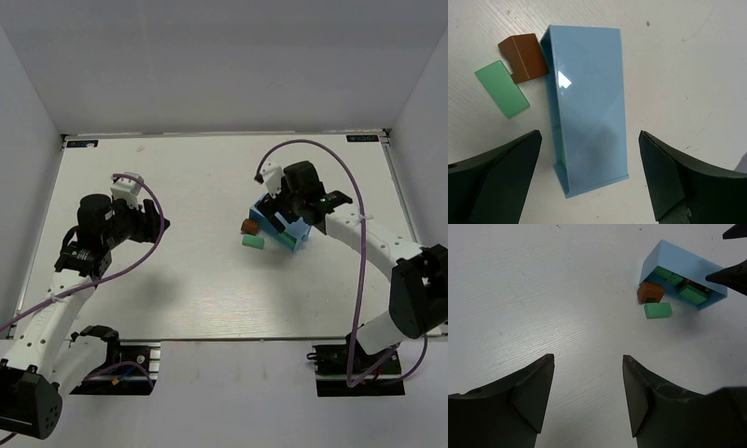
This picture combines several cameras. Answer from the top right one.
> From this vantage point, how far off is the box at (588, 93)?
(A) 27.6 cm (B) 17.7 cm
B
